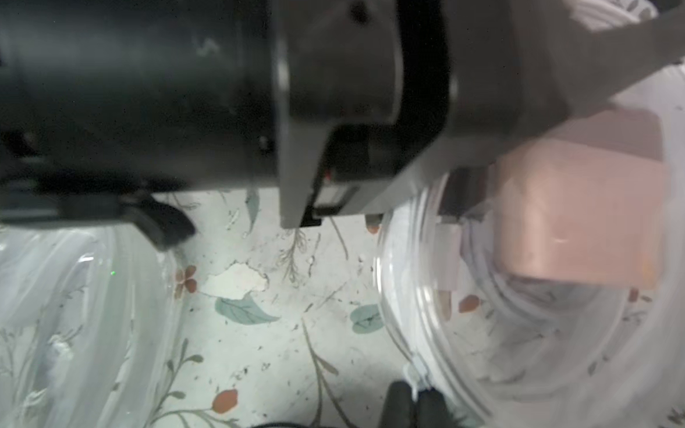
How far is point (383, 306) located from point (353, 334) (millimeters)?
16 mm
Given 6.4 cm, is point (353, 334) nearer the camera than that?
No
